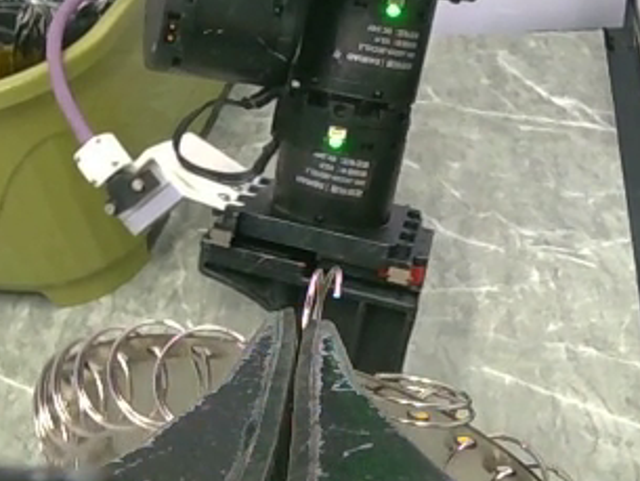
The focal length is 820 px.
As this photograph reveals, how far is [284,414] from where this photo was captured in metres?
0.101

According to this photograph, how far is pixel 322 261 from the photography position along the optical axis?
0.365 meters

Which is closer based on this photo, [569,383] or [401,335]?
[401,335]

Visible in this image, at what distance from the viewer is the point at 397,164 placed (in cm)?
36.1

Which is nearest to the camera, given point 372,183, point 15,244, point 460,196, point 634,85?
point 372,183

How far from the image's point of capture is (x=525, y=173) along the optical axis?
22.08 inches

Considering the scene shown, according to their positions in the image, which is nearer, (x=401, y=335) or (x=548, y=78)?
(x=401, y=335)

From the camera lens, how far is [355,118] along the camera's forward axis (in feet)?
1.097

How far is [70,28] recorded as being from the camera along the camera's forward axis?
49.8 centimetres

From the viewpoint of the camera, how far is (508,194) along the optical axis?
54.6 cm

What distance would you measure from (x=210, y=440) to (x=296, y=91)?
10.15 inches

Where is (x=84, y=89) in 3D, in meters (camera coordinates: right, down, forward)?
(-0.124, -0.080, 0.436)

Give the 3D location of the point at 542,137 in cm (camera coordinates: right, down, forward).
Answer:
(16.0, -7.4, 58.9)

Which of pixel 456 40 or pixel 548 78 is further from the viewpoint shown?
pixel 456 40

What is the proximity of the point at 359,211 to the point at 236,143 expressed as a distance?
299 millimetres

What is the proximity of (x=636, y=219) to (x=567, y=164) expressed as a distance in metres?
0.068

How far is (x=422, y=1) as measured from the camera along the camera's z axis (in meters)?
0.318

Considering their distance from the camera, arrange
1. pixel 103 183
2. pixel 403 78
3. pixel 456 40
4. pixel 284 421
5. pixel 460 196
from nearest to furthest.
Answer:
1. pixel 284 421
2. pixel 403 78
3. pixel 103 183
4. pixel 460 196
5. pixel 456 40

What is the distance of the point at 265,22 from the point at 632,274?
28.2 cm

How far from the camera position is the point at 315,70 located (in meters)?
0.327

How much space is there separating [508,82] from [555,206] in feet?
0.509

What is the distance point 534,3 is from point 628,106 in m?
0.184

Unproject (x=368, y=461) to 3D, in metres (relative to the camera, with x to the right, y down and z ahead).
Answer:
(0.005, 0.022, 0.084)
